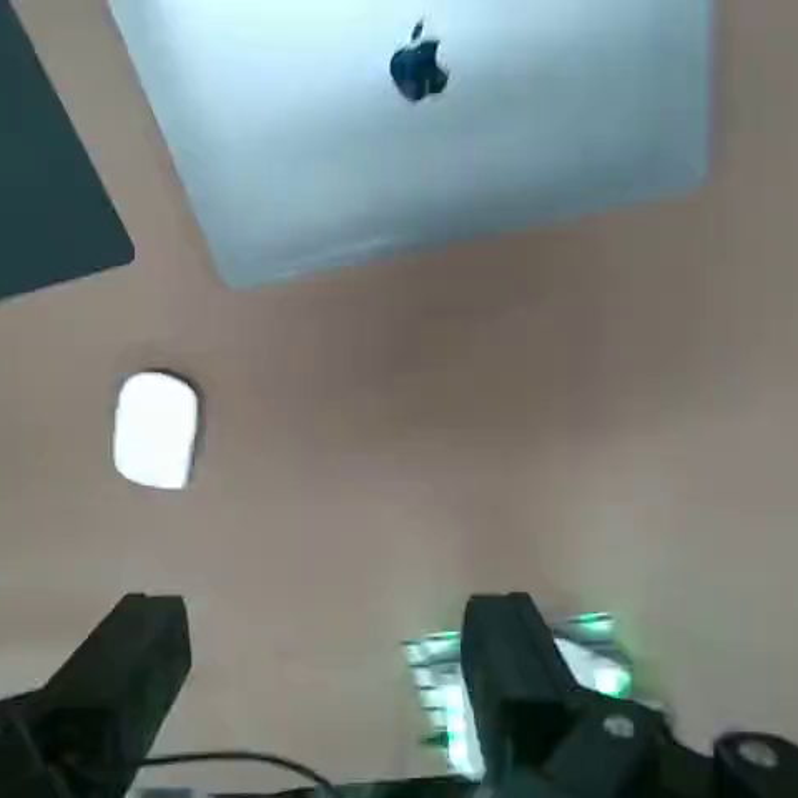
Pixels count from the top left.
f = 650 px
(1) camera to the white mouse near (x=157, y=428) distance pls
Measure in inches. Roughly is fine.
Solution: 19 inches
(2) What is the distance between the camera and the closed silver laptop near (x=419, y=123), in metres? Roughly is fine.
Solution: 0.36 metres
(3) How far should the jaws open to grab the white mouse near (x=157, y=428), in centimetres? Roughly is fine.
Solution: 7 centimetres
